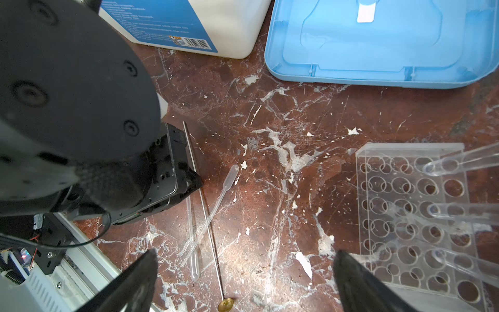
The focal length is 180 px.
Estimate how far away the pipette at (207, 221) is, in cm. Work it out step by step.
Actual span: about 14.2 cm
Endpoints: (187, 260), (237, 165)
Span in the image = sqrt((237 - 187)^2 + (260 - 165)^2) = 107 px
Depth = focal length * actual span / span in the image = 180 * 14.2 / 107 = 23.9 cm
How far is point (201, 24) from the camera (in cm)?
22.8
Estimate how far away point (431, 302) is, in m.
0.166
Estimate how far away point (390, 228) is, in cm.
18.5
